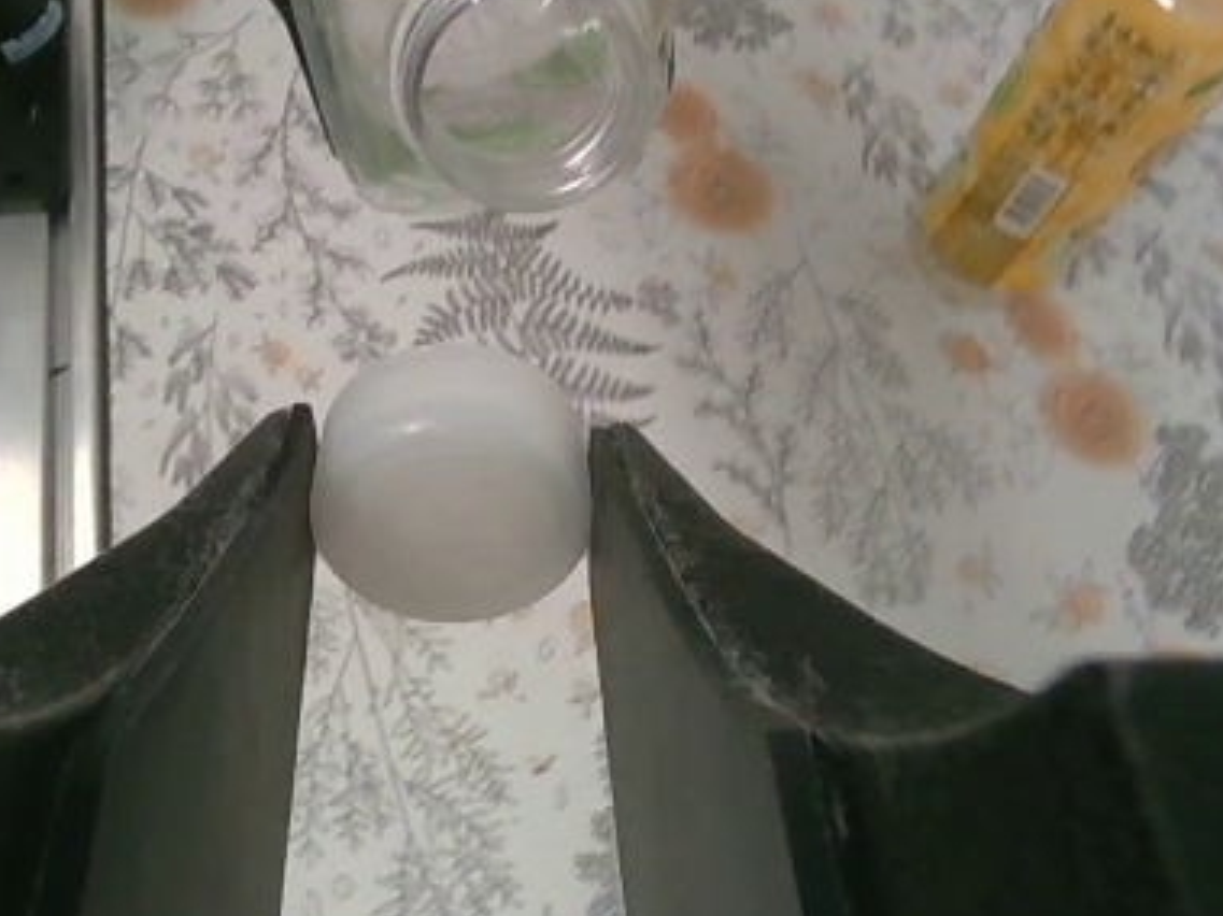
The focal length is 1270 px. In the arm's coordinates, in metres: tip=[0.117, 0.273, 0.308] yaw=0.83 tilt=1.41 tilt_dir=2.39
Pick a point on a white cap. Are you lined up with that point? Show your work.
White cap: at (453, 478)
Where the gripper would land, going straight down: (452, 448)
Gap right in the picture ≈ -0.001 m
Gap up in the picture ≈ -0.008 m
Picture right, in the arm's axes = (cos(yaw), sin(yaw)) = (cos(0.83), sin(0.83)) = (0.675, 0.738)
Picture up, in the arm's axes = (-sin(yaw), cos(yaw)) = (-0.738, 0.675)
Move = gap right × picture right + gap up × picture up = -0.001 × (0.675, 0.738) + (-0.008) × (-0.738, 0.675) = (0.005, -0.006) m
Target = tip + move = (0.117, 0.273) + (0.005, -0.006) = (0.122, 0.267) m
Distance to move = √(0.005² + (-0.006)²) = 0.008 m
Lined up (within 0.02 m)? 0.008 < 0.02, so yes
